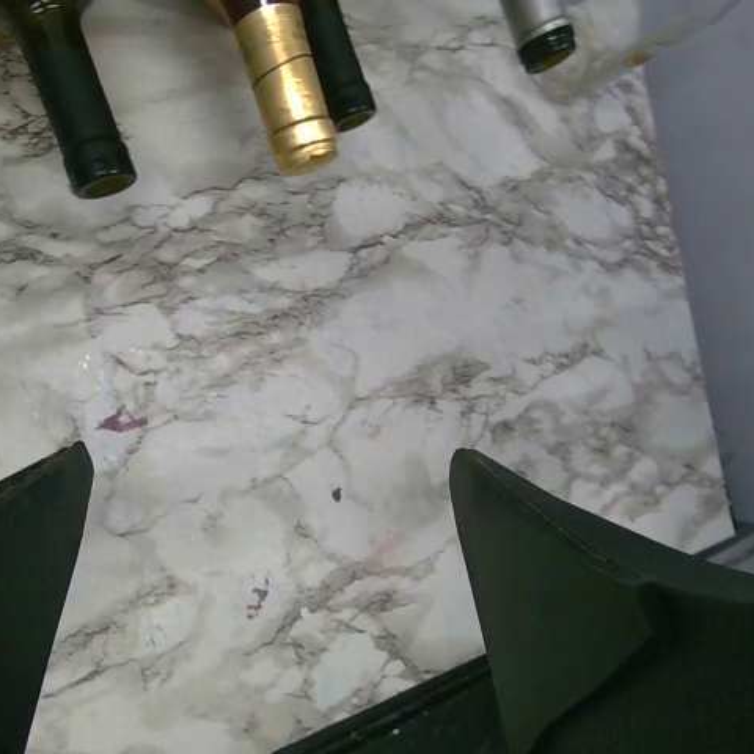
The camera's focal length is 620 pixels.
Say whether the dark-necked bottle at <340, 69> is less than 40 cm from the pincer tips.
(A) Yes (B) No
A
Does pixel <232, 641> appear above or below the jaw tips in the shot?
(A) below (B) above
A
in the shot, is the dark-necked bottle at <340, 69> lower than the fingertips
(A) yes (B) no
B
